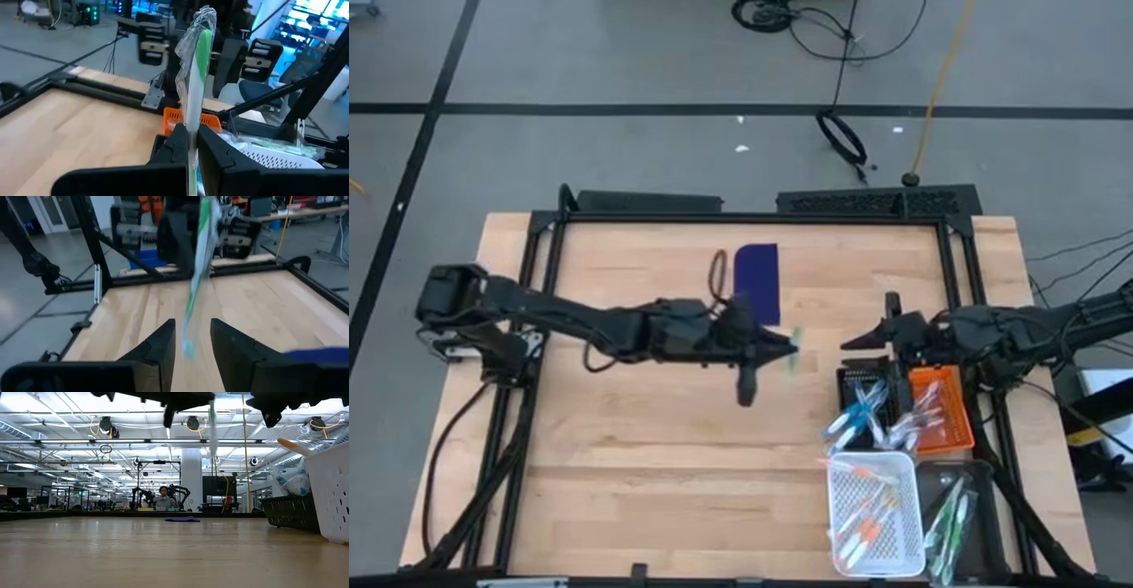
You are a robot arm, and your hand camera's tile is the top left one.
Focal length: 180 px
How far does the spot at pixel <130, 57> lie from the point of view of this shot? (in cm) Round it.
309 centimeters.
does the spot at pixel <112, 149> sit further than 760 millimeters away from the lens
No.
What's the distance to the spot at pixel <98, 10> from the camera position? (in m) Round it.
4.19 meters.
